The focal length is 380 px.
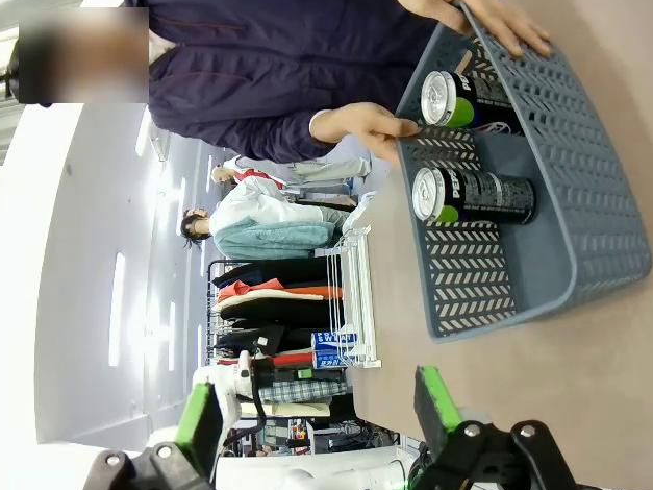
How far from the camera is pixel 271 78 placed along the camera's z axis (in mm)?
612

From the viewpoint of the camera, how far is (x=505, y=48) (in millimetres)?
294

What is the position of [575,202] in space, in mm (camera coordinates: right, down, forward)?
(191, -34, 247)

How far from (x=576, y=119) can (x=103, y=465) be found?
0.401 m

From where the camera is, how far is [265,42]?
0.572 metres

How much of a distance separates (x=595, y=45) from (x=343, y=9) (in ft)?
1.330

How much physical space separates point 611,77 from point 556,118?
10.4 cm

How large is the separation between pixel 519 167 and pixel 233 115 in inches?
19.35

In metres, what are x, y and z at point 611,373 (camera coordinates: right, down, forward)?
(0.294, 0.129, 0.296)

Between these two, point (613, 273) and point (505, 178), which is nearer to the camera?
point (613, 273)

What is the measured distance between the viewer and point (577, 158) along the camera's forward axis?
266 mm

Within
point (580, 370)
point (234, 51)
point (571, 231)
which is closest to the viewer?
point (571, 231)

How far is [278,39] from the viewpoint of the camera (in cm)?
56.9

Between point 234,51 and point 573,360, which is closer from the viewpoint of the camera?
point 573,360

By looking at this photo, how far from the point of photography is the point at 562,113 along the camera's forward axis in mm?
284

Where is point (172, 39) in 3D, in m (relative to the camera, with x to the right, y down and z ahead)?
(-0.263, -0.358, 0.553)

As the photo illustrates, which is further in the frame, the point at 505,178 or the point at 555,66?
the point at 505,178

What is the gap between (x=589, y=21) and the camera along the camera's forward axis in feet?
0.937

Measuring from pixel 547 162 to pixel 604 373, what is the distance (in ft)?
0.777

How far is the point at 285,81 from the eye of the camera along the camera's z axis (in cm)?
61.6

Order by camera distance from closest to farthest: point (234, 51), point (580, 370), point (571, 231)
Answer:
point (571, 231)
point (580, 370)
point (234, 51)

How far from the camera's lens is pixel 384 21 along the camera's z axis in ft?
1.877

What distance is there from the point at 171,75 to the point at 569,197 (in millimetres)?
628
